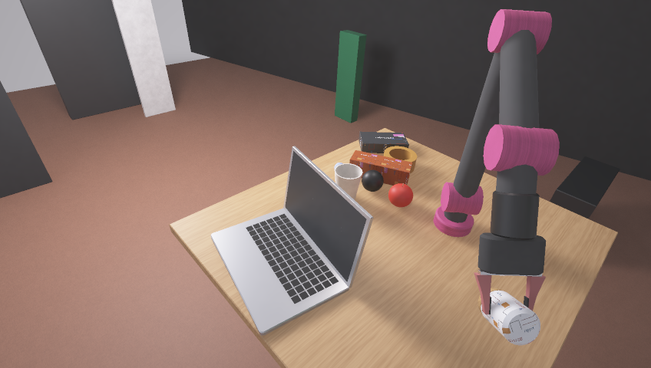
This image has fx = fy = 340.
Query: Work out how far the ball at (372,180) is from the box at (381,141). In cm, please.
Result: 28 centimetres
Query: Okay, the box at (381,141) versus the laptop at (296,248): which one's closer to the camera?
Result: the laptop
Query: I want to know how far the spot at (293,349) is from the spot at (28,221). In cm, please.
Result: 239 centimetres
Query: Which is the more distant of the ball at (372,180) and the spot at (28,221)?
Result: the spot at (28,221)
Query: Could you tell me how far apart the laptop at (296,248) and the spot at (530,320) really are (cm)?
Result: 49 centimetres
